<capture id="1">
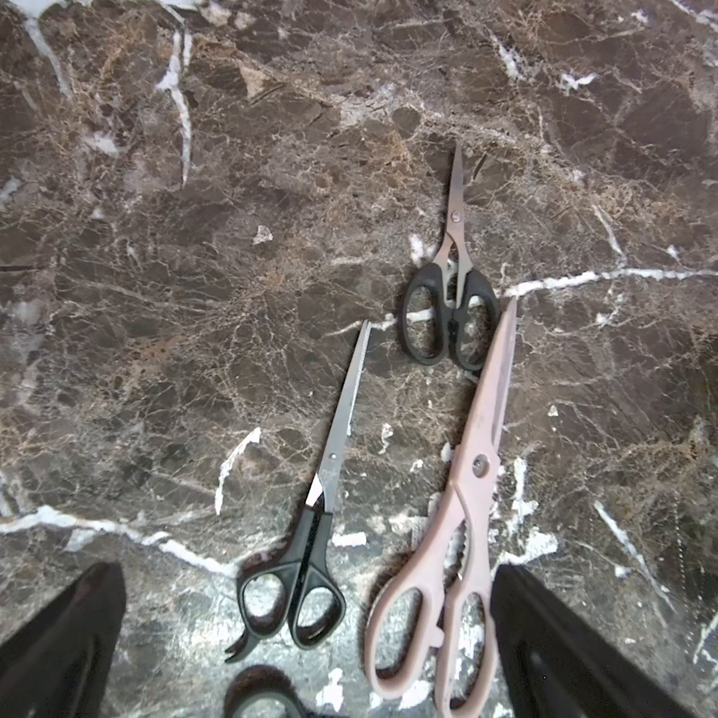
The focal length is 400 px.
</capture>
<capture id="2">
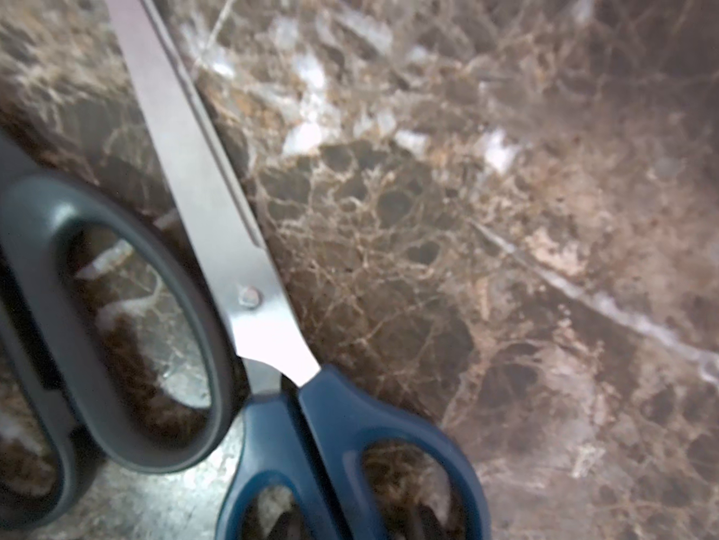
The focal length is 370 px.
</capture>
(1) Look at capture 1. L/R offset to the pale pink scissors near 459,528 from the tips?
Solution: right by 3.2 inches
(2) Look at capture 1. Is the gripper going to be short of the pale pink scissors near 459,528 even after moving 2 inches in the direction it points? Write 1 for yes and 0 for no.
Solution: 1
